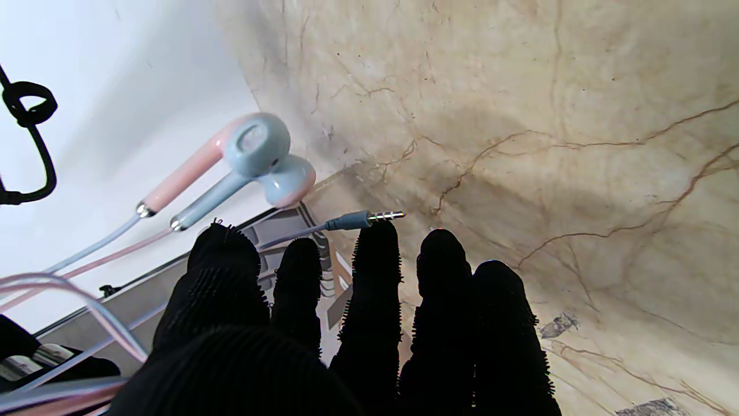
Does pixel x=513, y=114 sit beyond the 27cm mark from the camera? No.
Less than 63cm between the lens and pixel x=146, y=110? No.
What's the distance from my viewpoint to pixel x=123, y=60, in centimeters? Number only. 118.4
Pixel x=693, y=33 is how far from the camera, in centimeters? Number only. 7.9
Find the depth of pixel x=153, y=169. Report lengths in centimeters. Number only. 140.2
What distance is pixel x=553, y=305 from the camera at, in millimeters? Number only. 181
